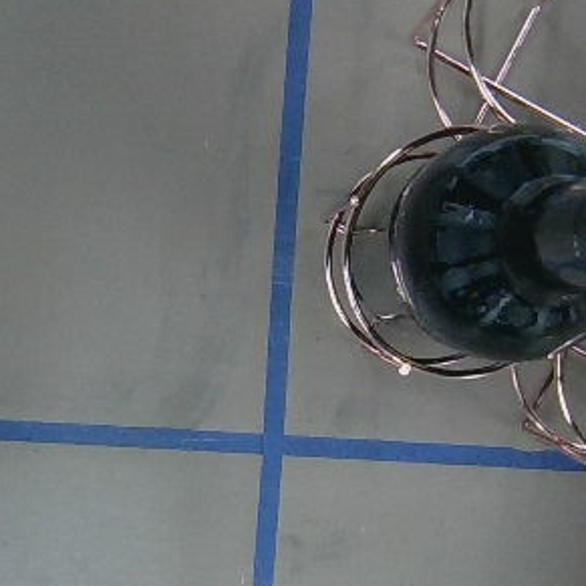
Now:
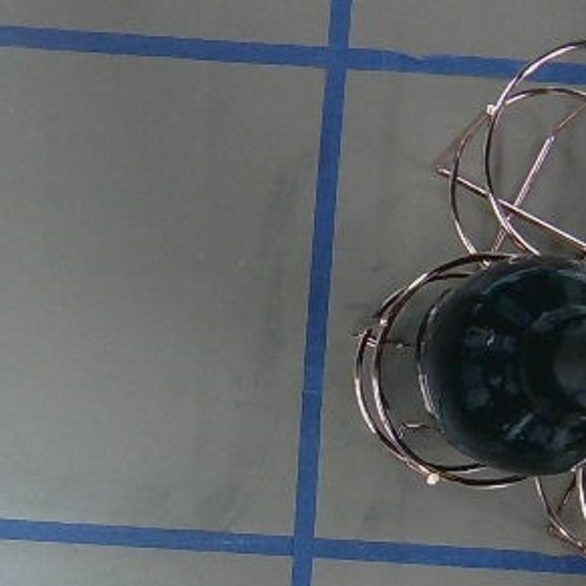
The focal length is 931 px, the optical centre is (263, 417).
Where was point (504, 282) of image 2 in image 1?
[483, 152]
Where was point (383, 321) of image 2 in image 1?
[354, 200]
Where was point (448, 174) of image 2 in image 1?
[425, 46]
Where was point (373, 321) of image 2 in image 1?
[344, 203]
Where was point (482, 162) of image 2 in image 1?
[462, 30]
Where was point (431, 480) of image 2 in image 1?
[404, 370]
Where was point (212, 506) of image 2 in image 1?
[178, 403]
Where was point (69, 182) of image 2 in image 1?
[18, 55]
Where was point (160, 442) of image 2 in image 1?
[122, 336]
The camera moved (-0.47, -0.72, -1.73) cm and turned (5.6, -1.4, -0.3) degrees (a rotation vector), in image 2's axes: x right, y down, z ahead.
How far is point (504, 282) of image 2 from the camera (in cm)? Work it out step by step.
Match in image 1: (483, 152)
Lens distortion: small
With the camera's turn undone = (483, 152) rotated by (-5.6, 1.4, 0.3) degrees = (503, 248)
Disparity in y = 248 - 282 = -34 px
Pixels from centre = 248 - 417 = -169 px
Depth = (focal length · move down - pixels from centre · move ahead) / disparity = (931 · (-0.72) - (-169) · (-1.73)) / (-34) = (-670.32 - 292.37) / (-34) = -962.69 / (-34) = 28.3 cm
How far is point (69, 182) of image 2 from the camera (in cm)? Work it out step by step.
Match in image 1: (18, 55)
Lens distortion: small
With the camera's turn undone = (18, 55) rotated by (-5.6, 1.4, 0.3) degrees = (51, 157)
Disparity in y = 157 - 182 = -25 px
Pixels from centre = 157 - 417 = -260 px
Depth = (focal length · move down - pixels from centre · move ahead) / disparity = (931 · (-0.72) - (-260) · (-1.73)) / (-25) = (-670.32 - 449.8) / (-25) = -1120.12 / (-25) = 44.8 cm
